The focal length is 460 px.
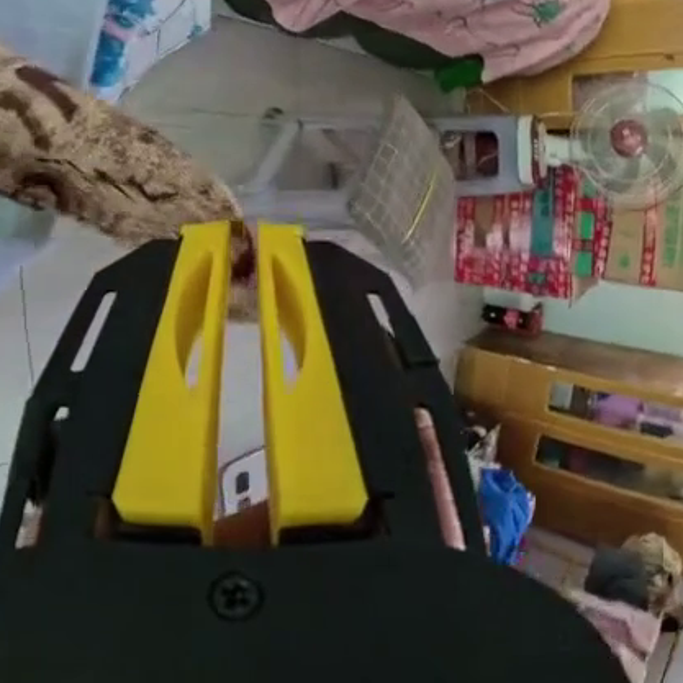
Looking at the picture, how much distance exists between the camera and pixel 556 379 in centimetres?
243.7

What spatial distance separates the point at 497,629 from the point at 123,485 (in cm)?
5.6

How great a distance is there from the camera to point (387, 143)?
1.027 meters

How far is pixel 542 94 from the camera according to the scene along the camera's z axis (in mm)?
1806

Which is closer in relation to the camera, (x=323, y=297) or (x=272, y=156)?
(x=323, y=297)

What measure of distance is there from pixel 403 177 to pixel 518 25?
2.361ft

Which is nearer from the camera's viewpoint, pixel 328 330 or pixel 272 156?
pixel 328 330

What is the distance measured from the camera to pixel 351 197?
3.204 feet

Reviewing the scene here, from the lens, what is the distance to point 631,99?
1.380 meters

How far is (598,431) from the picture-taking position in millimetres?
2363

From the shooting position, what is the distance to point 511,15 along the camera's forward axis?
1132 millimetres

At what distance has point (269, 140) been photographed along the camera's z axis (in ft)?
4.260

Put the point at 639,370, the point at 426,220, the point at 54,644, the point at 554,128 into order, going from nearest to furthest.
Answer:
the point at 54,644 → the point at 426,220 → the point at 554,128 → the point at 639,370

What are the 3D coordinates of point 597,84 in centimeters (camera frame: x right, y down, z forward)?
(121.1, -106.0, 170.6)

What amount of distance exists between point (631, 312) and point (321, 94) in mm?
2186

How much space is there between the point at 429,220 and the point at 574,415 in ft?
5.929

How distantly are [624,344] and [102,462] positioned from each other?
303.5cm

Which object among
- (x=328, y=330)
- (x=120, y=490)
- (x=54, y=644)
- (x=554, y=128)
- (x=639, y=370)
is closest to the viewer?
(x=54, y=644)

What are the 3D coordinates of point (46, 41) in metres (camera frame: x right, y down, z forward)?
(-0.193, -0.197, 0.216)

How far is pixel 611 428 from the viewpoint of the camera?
2320 millimetres

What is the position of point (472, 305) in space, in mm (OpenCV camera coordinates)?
(794, -196, 2742)

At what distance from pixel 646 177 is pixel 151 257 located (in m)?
1.839

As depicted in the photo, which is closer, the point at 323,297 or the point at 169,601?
the point at 169,601
